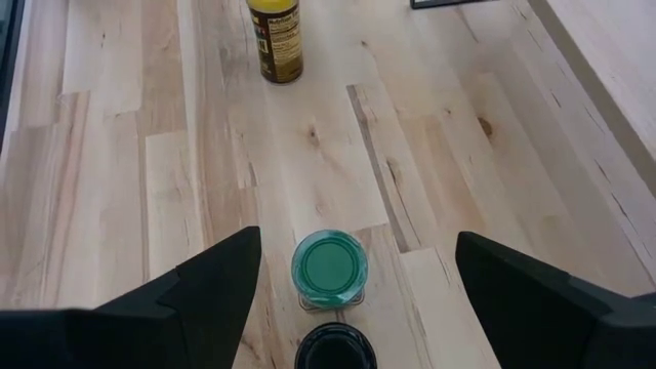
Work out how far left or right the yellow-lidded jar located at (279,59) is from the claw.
Left 6.3 cm

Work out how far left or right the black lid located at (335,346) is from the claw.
Left 0.7 cm

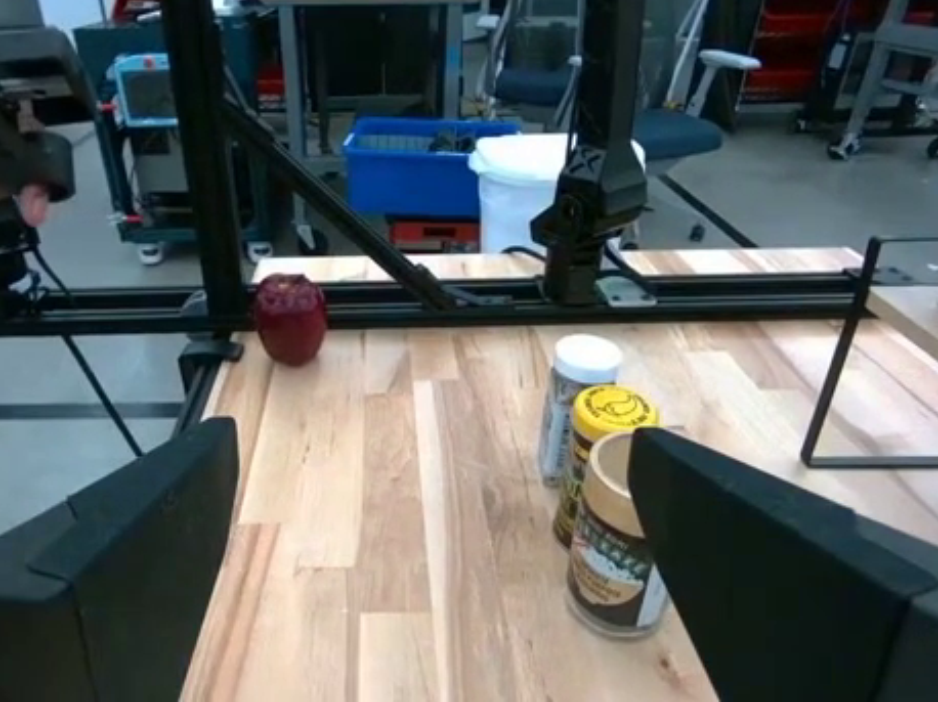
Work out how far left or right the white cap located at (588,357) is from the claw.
Right 13.2 cm

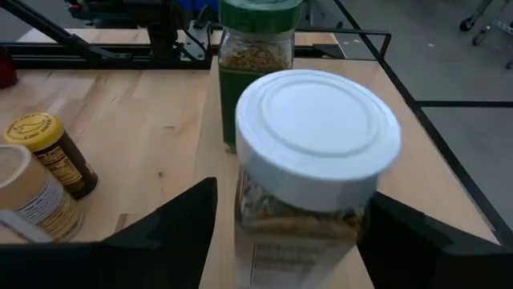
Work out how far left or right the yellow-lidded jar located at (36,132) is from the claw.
Left 23.4 cm

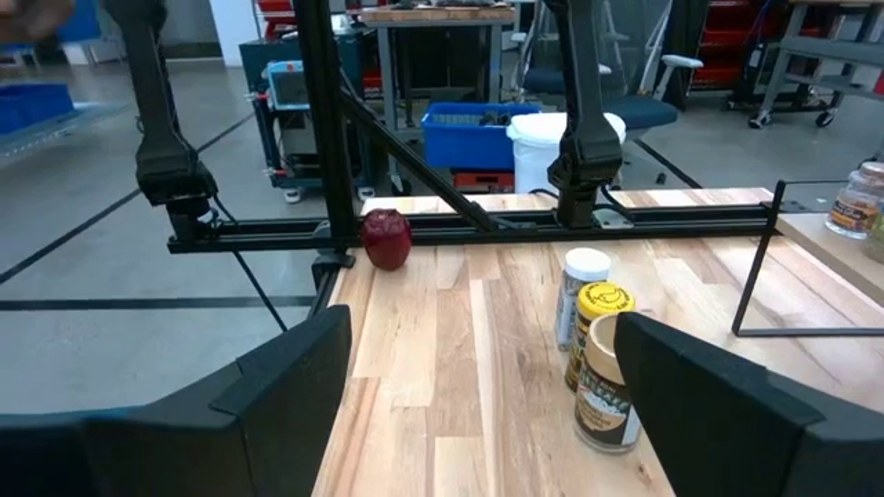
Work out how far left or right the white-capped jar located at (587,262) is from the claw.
Right 13.2 cm

